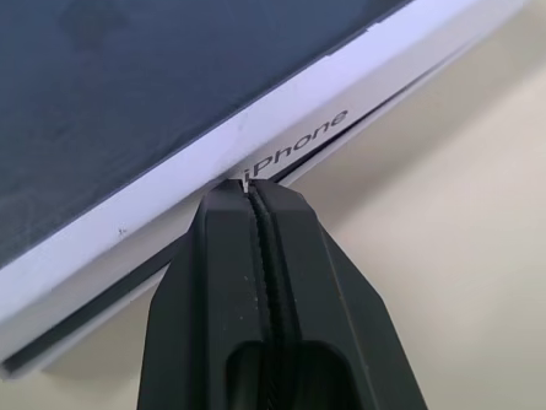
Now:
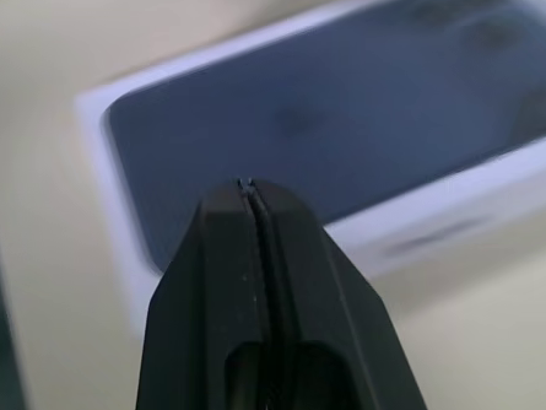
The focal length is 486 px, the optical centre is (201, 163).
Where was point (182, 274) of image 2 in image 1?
on the gripper
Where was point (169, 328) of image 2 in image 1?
on the gripper
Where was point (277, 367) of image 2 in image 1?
on the gripper
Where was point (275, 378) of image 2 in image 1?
on the gripper
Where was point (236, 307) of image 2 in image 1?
on the gripper
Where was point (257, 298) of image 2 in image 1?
on the gripper
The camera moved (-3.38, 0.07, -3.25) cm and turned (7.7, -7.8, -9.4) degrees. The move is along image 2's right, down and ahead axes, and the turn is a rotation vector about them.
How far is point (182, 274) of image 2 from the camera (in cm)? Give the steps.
In image 1: it moves with the camera, so can't triangulate
Depth by eye: about 6.8 cm
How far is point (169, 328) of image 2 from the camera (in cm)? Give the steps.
In image 1: it moves with the camera, so can't triangulate
Depth by eye: about 6.2 cm
